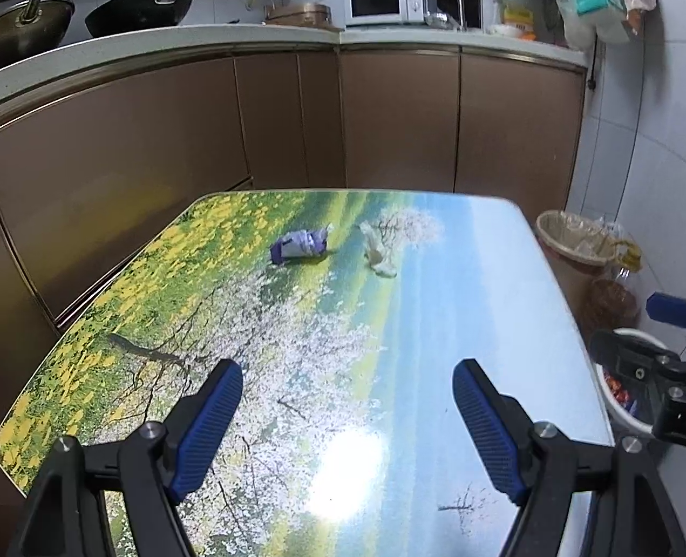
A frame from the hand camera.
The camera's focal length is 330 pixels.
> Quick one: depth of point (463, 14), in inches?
41.8 in.
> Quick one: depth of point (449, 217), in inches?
18.2 in.
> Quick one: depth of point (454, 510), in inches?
6.5 in.
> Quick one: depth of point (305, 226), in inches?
18.5 in.
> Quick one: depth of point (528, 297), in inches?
12.4 in.
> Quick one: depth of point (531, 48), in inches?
29.8 in.
